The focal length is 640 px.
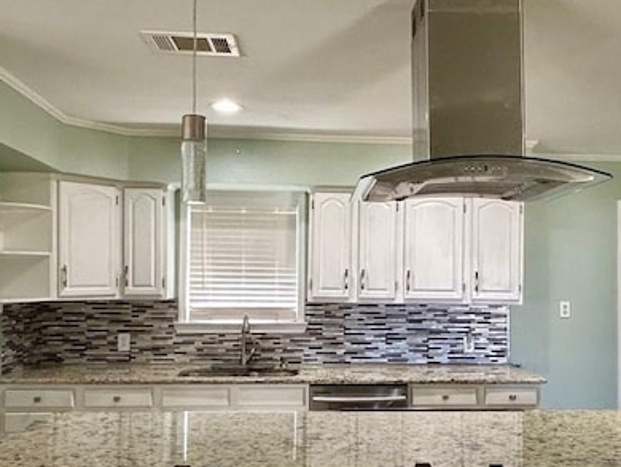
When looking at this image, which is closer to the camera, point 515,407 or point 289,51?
point 289,51

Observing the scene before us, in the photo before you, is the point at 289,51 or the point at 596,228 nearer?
the point at 289,51

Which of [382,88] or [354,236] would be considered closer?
[382,88]

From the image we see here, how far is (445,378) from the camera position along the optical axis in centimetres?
379

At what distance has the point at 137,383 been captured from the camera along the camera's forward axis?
12.3 ft

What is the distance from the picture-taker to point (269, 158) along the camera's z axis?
4345 millimetres

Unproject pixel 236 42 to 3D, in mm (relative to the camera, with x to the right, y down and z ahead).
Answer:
(-294, -765, 2658)

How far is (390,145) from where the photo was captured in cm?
436

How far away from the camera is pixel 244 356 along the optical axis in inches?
167

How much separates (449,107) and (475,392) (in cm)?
230

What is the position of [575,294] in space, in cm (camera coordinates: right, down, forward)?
(193, 44, 457)

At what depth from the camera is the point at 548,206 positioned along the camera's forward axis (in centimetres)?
458

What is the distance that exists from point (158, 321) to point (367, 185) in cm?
274

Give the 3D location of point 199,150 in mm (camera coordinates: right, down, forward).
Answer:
(-325, -243, 1942)

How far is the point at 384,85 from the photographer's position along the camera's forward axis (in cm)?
316

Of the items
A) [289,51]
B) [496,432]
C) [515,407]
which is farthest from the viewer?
[515,407]

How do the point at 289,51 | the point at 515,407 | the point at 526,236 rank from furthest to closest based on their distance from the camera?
the point at 526,236 > the point at 515,407 > the point at 289,51

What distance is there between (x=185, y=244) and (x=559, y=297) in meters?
2.69

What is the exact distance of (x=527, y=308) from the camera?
4.53 metres

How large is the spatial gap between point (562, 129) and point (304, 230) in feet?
5.86

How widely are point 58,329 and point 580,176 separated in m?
3.58

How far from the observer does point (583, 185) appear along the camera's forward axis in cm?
196

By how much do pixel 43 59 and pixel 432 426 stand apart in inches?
89.2
